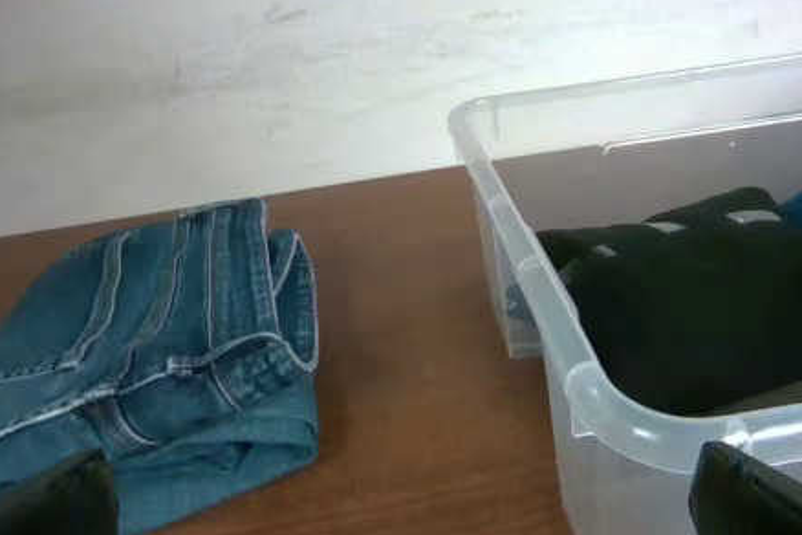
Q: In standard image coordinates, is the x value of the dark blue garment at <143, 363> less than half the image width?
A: Yes
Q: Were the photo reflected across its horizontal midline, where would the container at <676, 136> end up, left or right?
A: Right
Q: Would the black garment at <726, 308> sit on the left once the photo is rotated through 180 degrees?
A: Yes
